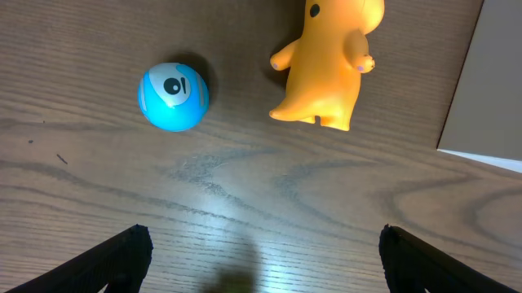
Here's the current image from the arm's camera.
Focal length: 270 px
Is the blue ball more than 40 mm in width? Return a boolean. true
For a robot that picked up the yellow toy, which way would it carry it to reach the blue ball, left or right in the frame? left
